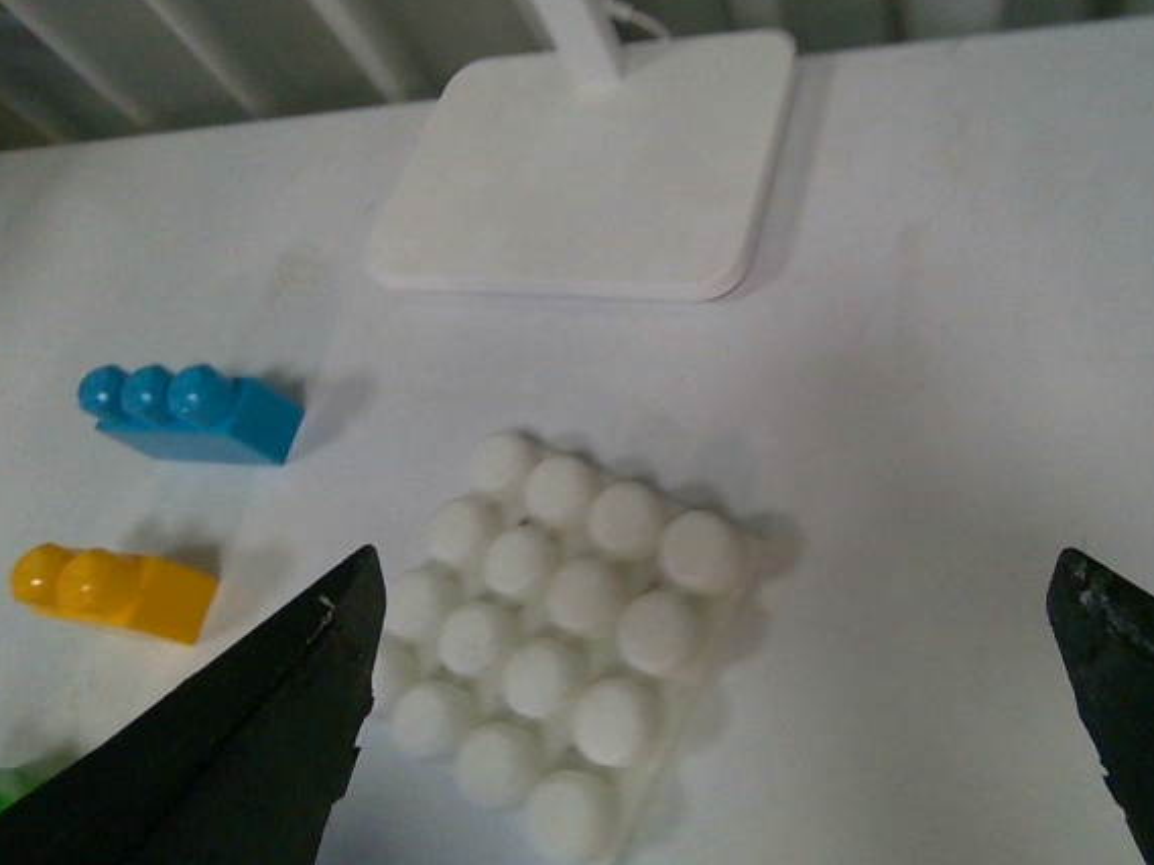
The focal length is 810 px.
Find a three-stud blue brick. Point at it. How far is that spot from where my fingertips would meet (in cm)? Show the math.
Where the fingertips would meet: at (696, 569), depth ≈ 10.0 cm
Three-stud blue brick: at (196, 417), depth ≈ 39.2 cm
Ahead = object depth - fingertip depth = 39.2 - 10.0 = 29.2 cm
Right of the fingertips ≈ -22.1 cm
Down from the fingertips ≈ -0.8 cm
Straight-line distance = sqrt(ahead^2 + right^2 + down^2) = sqrt(29.2^2 + (-22.1)^2 + (-0.8)^2) = 36.6 cm
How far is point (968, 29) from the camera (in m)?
0.444
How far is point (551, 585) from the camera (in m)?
0.306
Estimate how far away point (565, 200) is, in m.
0.428
